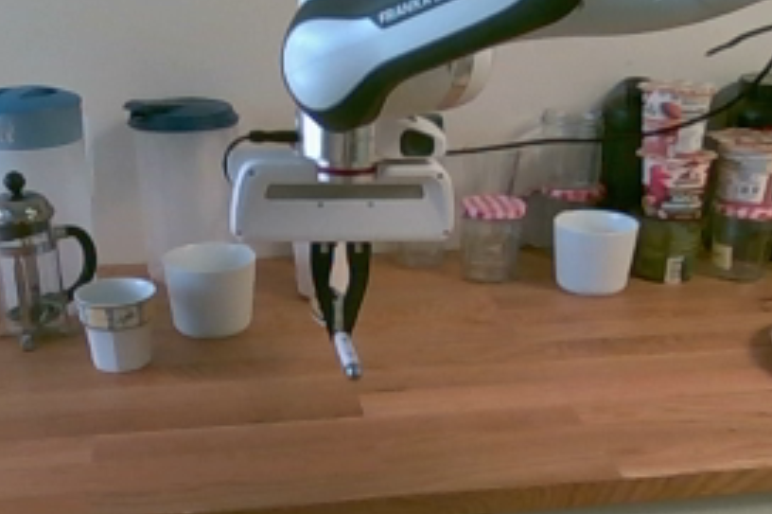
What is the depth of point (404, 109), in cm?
85.8
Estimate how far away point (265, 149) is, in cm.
99.0
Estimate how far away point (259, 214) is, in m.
1.00
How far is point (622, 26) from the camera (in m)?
0.73
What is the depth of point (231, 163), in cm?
99.2
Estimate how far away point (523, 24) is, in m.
0.72
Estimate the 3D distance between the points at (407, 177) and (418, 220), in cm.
4.2
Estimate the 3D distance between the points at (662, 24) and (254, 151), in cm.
38.8
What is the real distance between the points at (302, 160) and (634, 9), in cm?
35.4
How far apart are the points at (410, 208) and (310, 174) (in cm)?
9.5
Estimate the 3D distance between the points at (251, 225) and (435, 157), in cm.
17.2
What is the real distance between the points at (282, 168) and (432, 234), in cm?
15.0
